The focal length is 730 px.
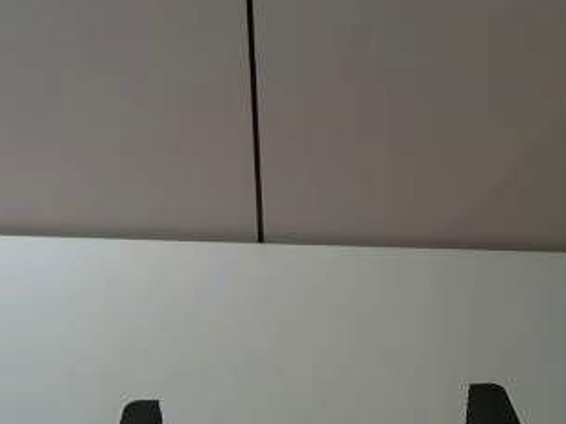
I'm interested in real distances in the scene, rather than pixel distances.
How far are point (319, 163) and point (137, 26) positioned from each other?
16.3cm

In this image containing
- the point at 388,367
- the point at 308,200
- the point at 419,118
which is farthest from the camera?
the point at 308,200

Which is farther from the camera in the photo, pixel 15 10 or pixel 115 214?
pixel 115 214

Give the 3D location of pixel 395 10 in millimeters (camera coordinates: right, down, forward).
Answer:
(75, -134, 485)

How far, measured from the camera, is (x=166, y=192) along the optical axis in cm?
57.3

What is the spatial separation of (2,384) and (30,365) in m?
0.02

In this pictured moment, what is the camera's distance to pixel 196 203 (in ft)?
1.89

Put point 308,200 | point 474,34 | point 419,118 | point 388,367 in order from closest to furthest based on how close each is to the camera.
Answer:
point 388,367, point 474,34, point 419,118, point 308,200

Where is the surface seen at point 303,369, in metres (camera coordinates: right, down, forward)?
(0.013, 0.099, 0.452)

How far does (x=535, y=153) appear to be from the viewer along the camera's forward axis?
20.68 inches

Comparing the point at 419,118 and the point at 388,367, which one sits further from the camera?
the point at 419,118

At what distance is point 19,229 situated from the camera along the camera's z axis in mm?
603

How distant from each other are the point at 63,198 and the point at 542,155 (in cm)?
37.1

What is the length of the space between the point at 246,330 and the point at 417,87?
206 millimetres

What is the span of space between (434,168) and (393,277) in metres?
0.09

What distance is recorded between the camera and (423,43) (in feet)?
1.62

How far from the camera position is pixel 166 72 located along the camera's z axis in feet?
1.72

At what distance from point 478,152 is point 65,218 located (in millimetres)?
330

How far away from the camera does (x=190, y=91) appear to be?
0.53m

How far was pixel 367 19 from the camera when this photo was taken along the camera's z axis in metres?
0.49

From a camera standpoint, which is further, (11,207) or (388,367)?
(11,207)

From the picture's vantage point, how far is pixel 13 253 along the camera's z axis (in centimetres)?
57.0

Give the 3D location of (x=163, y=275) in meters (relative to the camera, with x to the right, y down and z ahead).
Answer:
(-0.089, 0.048, 0.543)
